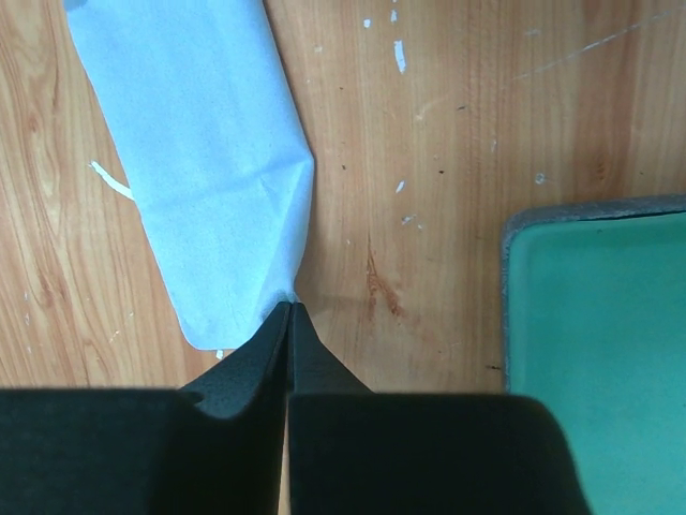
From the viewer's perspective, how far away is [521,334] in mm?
146

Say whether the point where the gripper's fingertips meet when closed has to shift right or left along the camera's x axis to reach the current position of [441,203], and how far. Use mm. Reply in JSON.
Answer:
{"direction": "right", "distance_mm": 47}

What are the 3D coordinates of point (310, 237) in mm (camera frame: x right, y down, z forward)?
(-11, -7, 158)

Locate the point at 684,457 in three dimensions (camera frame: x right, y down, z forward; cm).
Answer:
(10.9, 6.4, 15.5)

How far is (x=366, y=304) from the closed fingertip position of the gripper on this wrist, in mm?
29

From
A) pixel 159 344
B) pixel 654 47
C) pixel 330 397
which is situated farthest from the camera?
pixel 159 344

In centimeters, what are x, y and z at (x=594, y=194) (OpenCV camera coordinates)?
(7.2, -1.8, 13.7)

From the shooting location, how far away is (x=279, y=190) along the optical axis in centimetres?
15.3

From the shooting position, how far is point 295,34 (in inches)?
5.45

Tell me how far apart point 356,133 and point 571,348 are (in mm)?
95

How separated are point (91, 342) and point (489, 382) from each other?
0.163 metres

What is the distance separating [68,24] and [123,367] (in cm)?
13.6

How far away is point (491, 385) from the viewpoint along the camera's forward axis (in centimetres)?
16.3

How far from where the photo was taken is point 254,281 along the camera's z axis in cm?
16.5

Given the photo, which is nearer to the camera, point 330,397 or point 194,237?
point 330,397

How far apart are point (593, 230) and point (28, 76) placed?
0.193m

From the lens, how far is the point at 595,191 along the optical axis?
137mm

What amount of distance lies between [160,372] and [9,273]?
0.080 meters

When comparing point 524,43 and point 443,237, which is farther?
point 443,237

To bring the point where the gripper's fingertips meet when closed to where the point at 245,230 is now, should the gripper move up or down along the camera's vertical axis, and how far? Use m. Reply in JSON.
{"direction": "up", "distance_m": 0.028}

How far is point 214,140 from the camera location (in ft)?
0.498

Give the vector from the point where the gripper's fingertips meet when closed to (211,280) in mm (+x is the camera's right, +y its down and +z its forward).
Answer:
(-32, -10, 21)

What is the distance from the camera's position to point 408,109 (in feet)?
0.457

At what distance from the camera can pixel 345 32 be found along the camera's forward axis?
136 mm

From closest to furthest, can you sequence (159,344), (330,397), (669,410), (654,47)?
1. (330,397)
2. (654,47)
3. (669,410)
4. (159,344)

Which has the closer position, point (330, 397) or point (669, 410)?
point (330, 397)

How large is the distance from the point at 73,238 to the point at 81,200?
1.8cm
